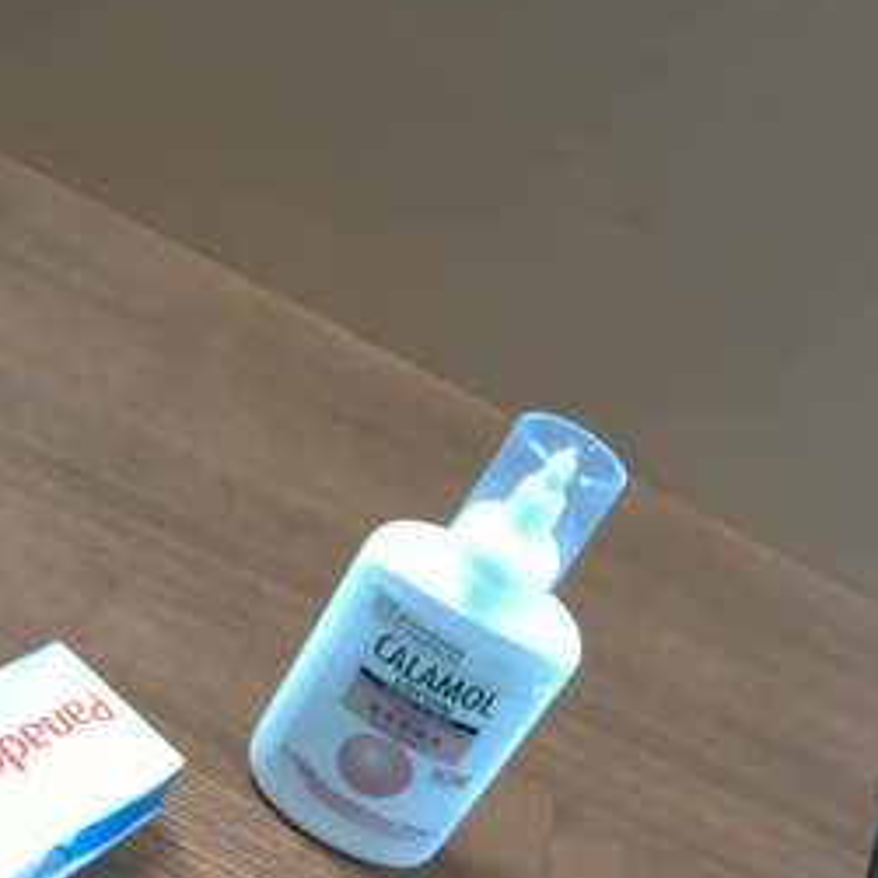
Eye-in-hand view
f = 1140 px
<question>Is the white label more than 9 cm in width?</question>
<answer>no</answer>
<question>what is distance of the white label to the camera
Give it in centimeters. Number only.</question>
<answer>29.1</answer>
